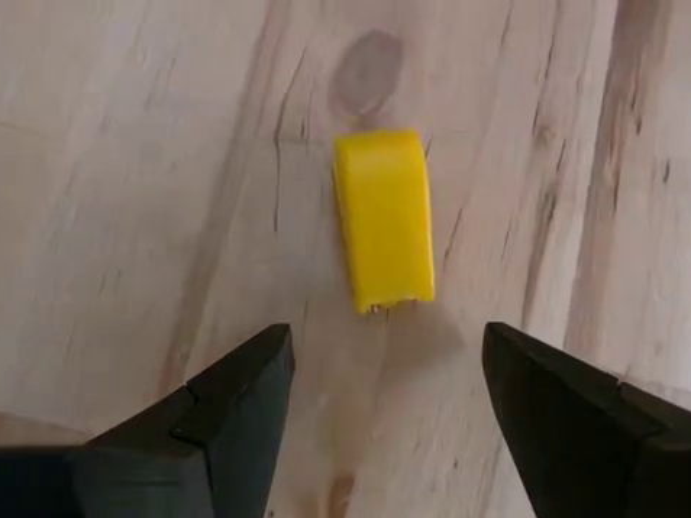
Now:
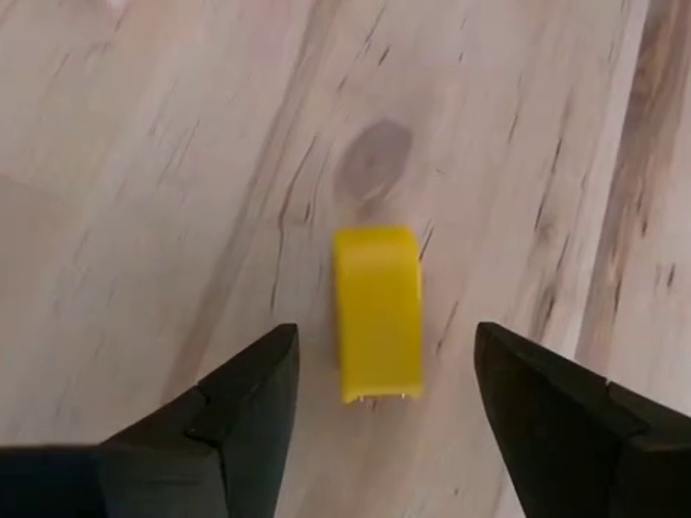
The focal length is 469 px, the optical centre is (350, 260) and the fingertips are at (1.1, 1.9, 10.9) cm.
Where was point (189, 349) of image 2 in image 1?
[195, 276]
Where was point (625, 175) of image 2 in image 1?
[618, 73]
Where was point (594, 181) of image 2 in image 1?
[589, 80]
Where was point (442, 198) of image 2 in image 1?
[440, 105]
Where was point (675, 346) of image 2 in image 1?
[672, 239]
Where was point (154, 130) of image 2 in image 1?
[133, 55]
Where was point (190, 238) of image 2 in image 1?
[184, 163]
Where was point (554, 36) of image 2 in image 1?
out of view
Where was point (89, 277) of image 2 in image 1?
[82, 213]
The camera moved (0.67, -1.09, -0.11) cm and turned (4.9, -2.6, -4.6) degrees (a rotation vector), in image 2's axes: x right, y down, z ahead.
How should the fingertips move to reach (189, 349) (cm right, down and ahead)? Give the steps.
Same point in image 1: (195, 276)
Lens distortion: small
With the camera's turn undone = (195, 276) rotated by (-4.9, 2.6, 4.6) degrees = (215, 304)
Disparity in y = 304 - 349 = -45 px
Pixels from centre = 304 - 260 = 44 px
Depth = (focal length * move down - pixels from centre * move ahead) / disparity = (469 * (-1.09) - 44 * (-0.11)) / (-45) = (-511.21 - (-4.84)) / (-45) = -506.37 / (-45) = 11.3 cm
Right of the camera = (x - centre x) * depth / focal length = (189 - 350) * 11.3 / 469 = -3.9 cm
Down from the camera = (y - centre y) * depth / focal length = (349 - 260) * 11.3 / 469 = 2.1 cm
From the fingertips = (right, down, depth) - fingertips = (-3.9, 2.1, 11.3) - (1.1, 1.9, 10.9) = (-5.0, 0.2, 0.4) cm
Would the fingertips close on that exact spot? maybe
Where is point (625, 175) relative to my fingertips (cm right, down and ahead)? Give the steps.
Same point in image 1: (618, 73)
Lens distortion: small
With the camera's turn undone = (618, 73) rotated by (-4.9, 2.6, 4.6) degrees = (652, 136)
Disparity in y = 136 - 175 = -39 px
Pixels from centre = 136 - 260 = -124 px
Depth = (focal length * move down - pixels from centre * move ahead) / disparity = (469 * (-1.09) - (-124) * (-0.11)) / (-39) = (-511.21 - 13.64) / (-39) = -524.85 / (-39) = 13.5 cm
Right of the camera = (x - centre x) * depth / focal length = (625 - 350) * 13.5 / 469 = 7.9 cm
Down from the camera = (y - centre y) * depth / focal length = (175 - 260) * 13.5 / 469 = -2.4 cm
From the fingertips = (right, down, depth) - fingertips = (7.9, -2.4, 13.5) - (1.1, 1.9, 10.9) = (6.8, -4.3, 2.6) cm
Would the fingertips close on that exact spot? no
